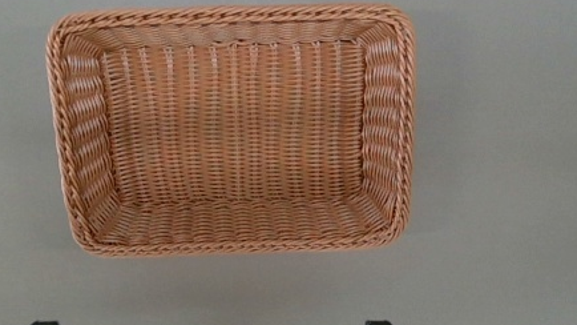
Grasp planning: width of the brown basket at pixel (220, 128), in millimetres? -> roughly 238 millimetres
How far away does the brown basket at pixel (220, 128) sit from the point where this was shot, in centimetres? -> Close to 55.1 centimetres.
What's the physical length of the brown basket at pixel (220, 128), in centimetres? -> It's 33.9 centimetres long.
